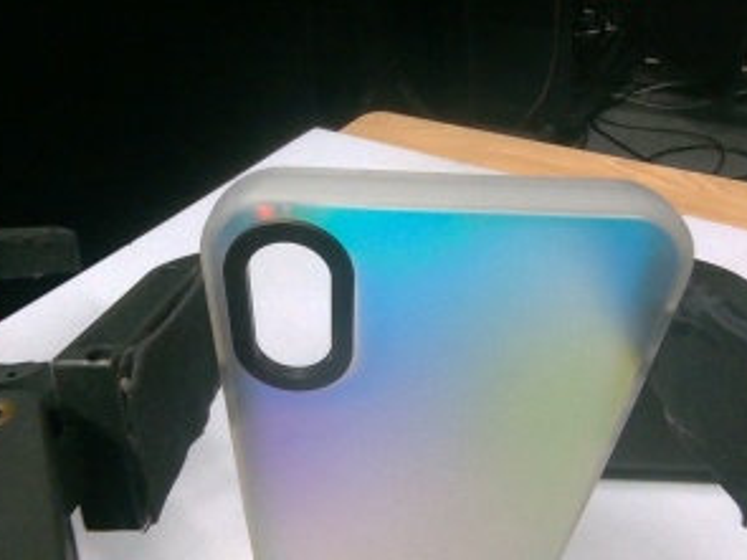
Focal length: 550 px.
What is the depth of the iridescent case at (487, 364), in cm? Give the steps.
Real span ≈ 6.2 cm
Edge pixels: (221, 364), (646, 364)
Apparent span = 646 - 221 = 425 px
Depth = focal length × real span / apparent span = 550 × 6.2 / 425 = 8.0 cm
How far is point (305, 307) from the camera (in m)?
0.398
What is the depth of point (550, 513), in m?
0.097
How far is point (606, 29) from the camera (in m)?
1.683
